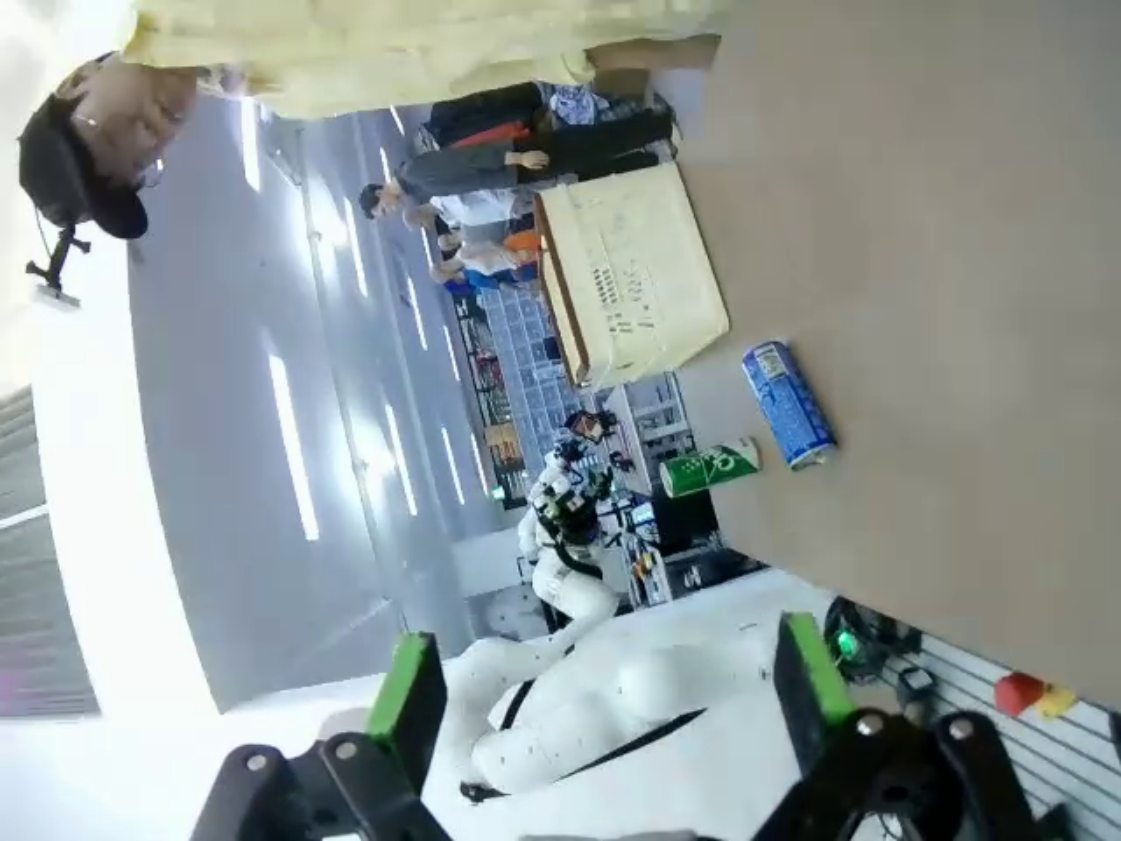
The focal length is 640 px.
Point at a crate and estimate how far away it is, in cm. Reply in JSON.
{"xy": [633, 293], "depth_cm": 78.1}
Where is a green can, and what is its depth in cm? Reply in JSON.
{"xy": [733, 459], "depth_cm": 81.4}
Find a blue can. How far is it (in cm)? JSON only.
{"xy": [789, 403], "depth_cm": 58.2}
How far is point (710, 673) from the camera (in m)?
0.92
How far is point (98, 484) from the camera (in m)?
2.10
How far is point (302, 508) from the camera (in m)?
3.35
